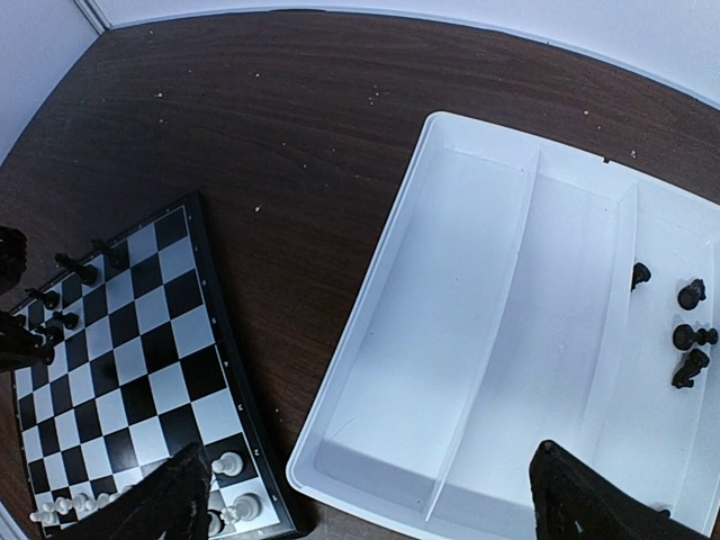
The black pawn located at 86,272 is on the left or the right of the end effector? Should be left.
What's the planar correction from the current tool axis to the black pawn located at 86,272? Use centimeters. In the gripper's frame, pointing the fingers straight at the black pawn located at 86,272 calls for a shift of 25.4 cm to the left and 3.1 cm down.
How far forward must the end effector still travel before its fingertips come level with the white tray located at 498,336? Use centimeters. Roughly 13.6 cm.
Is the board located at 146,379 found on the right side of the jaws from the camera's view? No
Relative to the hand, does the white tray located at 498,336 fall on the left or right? From what I can see, right.
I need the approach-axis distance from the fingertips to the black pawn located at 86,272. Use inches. Something like 7.5 in.
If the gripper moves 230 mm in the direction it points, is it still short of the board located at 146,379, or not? No
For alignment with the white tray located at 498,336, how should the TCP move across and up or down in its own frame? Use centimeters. The gripper should go 8.5 cm to the right and 5.0 cm down.
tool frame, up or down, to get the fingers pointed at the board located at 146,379 In gripper coordinates, pointing straight at the board located at 146,379 requires the gripper to move down.
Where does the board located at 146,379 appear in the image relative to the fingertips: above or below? The board located at 146,379 appears above the fingertips in the image.
